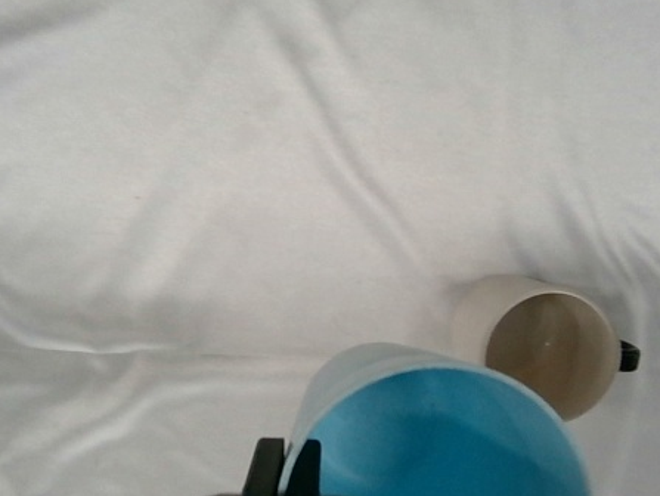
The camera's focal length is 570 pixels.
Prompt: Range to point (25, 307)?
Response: 16.9 inches

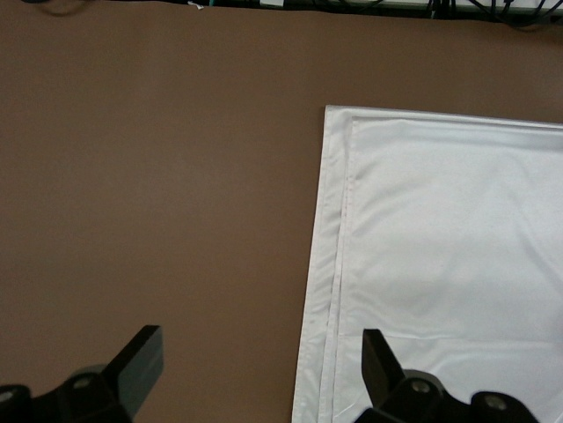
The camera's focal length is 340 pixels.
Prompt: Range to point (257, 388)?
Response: 22.2 inches

